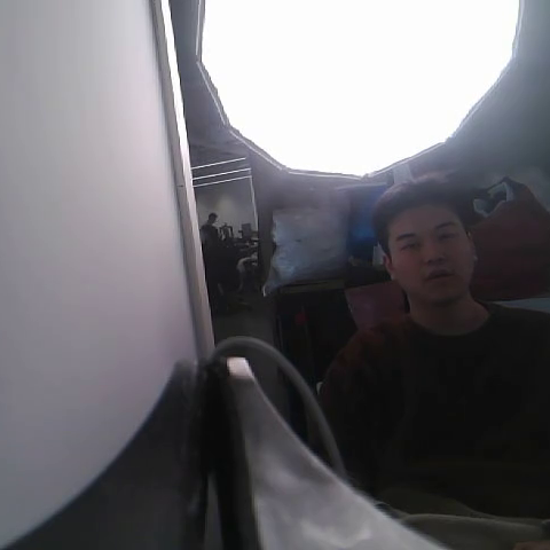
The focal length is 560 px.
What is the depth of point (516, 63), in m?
1.455
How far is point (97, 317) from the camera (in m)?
0.986
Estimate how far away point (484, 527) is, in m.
0.969
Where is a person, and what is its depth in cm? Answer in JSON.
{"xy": [437, 343], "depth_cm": 123.8}
